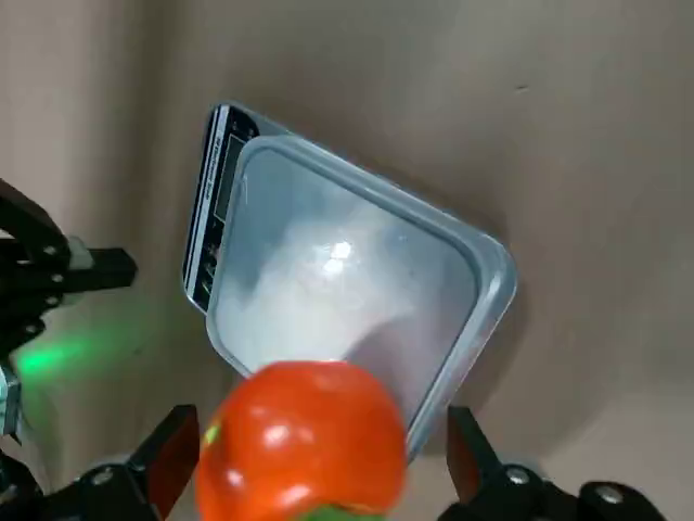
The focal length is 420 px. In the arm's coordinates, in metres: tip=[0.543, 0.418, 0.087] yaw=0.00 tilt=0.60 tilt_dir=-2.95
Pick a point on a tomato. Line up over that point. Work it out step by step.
Tomato: pixel (297, 444)
Where the gripper would land: (325, 409)
Offset right in the image ~ -0.001 m
Offset up in the image ~ -0.006 m
Image right, in the arm's axes = (cos(yaw), sin(yaw)) = (cos(0.00), sin(0.00)) = (1.000, 0.000)
Image up, in the arm's axes = (-sin(yaw), cos(yaw)) = (0.000, 1.000)
Move = offset right * image right + offset up * image up = -0.001 * (1.000, 0.000) + (-0.006) * (0.000, 1.000) = (-0.001, -0.006) m
Target = tip + move = (0.543, 0.418) + (-0.001, -0.006) = (0.542, 0.412) m
Distance to move = sqrt((-0.001)**2 + (-0.006)**2) = 0.006 m
Lined up already (within 0.02 m)? 0.006 < 0.02, so yes
